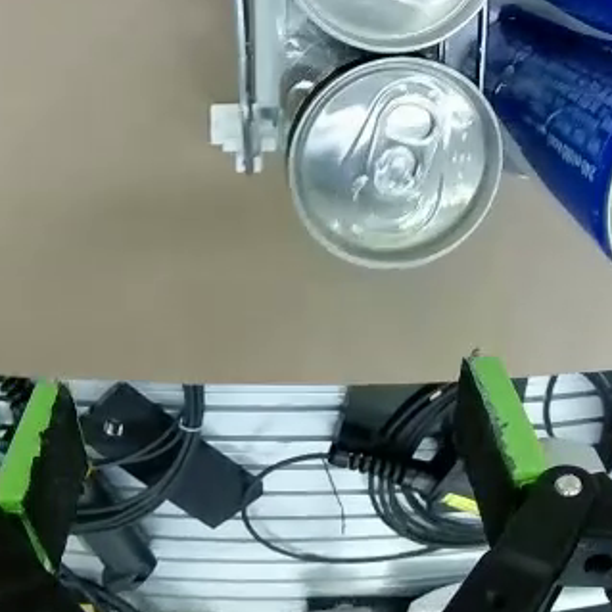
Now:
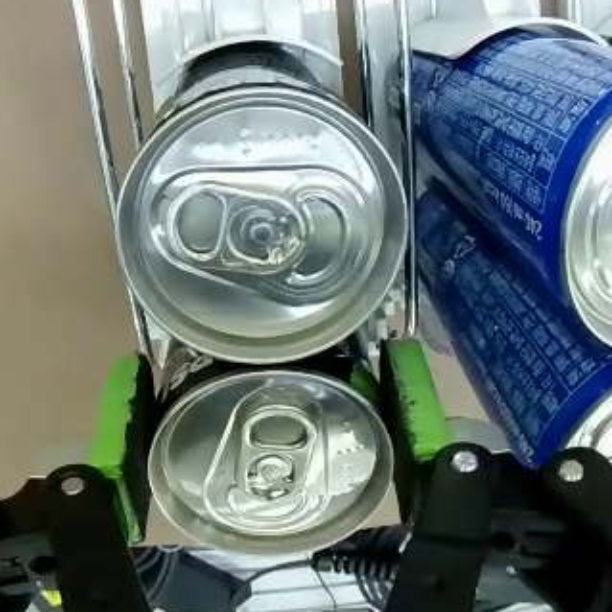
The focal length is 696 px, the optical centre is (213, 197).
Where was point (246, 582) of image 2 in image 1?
[257, 477]
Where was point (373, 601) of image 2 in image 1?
[383, 516]
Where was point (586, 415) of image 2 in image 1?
out of view
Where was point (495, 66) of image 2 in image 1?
out of view
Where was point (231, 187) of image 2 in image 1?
out of view
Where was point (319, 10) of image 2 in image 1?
out of view
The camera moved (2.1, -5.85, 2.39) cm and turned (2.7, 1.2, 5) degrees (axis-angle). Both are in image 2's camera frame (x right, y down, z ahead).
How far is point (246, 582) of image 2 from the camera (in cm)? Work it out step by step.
Match in image 1: (257, 477)
Lens distortion: too large to triangulate
Depth by eye: about 49.8 cm
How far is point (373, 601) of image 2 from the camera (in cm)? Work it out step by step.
Match in image 1: (383, 516)
Lens distortion: too large to triangulate
Depth by eye: about 50.6 cm
